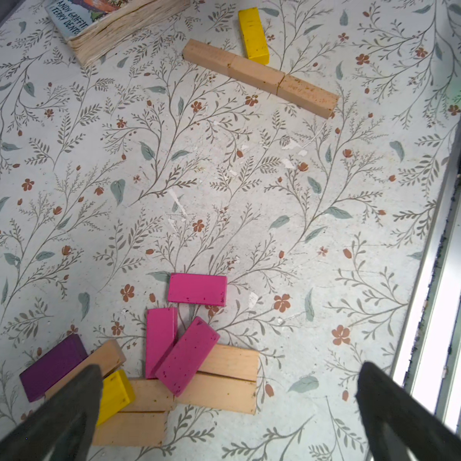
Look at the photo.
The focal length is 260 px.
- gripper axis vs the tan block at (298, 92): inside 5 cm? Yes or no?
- no
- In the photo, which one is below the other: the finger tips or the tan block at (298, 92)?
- the finger tips
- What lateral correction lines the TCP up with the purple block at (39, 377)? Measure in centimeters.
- left by 18.5 cm
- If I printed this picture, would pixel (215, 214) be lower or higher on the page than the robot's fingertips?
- higher
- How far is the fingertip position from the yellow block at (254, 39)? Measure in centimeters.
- 40.2 cm
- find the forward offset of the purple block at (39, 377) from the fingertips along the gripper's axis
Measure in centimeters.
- 10.3 cm
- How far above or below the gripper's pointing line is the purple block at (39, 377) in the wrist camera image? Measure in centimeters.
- down by 14.8 cm
